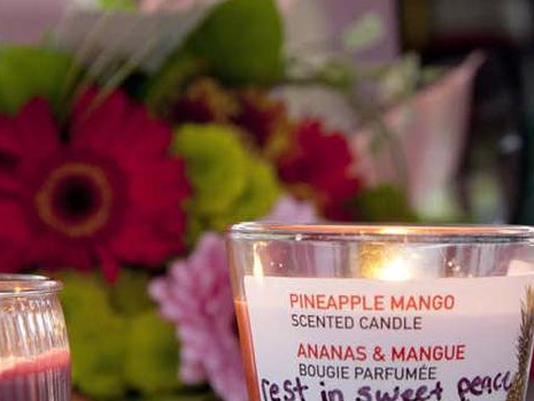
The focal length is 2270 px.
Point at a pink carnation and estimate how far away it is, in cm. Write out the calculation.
Pixel: (214, 308)
Endpoints: (190, 384), (284, 195)
Apparent span = √((284 - 190)² + (384 - 195)²) = 211 px
Real span ≈ 7.8 cm
Distance = focal length × real span / apparent span = 2270 × 7.8 / 211 = 83.9 cm
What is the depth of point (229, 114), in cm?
90.6
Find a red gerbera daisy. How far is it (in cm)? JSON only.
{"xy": [76, 190], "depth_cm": 84.3}
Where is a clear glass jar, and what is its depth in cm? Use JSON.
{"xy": [387, 373], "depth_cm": 65.1}
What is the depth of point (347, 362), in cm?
65.2
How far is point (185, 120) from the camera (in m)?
0.898
